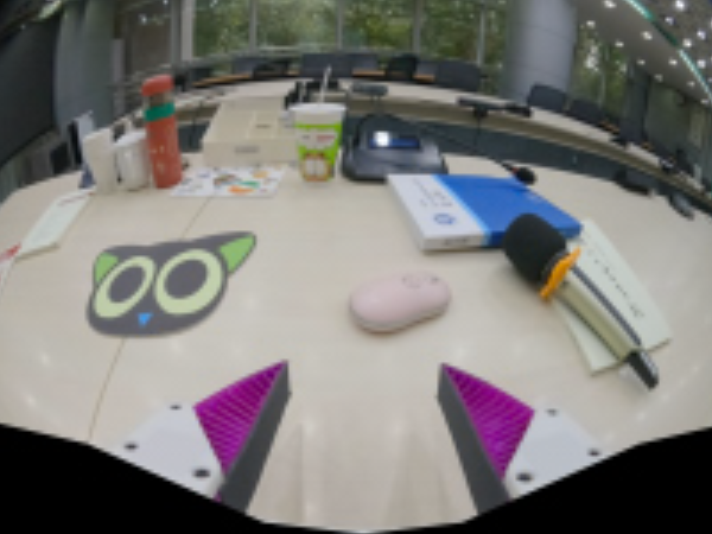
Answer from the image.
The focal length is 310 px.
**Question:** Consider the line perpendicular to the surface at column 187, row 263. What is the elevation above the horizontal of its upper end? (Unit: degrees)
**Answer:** approx. 90 degrees

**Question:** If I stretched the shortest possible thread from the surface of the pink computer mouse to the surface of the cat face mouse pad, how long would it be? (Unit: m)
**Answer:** approx. 0.137 m

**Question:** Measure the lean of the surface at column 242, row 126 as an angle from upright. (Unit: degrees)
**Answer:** approx. 61 degrees

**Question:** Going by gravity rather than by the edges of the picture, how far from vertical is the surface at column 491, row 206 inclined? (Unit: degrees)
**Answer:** approx. 86 degrees

